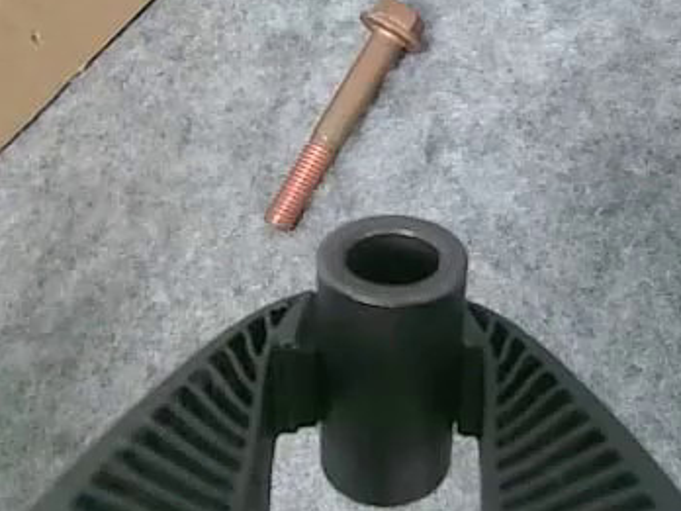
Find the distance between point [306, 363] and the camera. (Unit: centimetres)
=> Close to 12.1 centimetres.
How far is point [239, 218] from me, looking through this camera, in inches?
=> I'd estimate 10.7 inches.
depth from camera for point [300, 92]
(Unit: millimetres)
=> About 277 millimetres.
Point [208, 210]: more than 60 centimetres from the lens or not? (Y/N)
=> N.
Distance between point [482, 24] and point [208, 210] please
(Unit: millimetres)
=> I get 101 millimetres.
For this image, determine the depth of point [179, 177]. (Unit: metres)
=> It's roughly 0.286 metres from the lens.
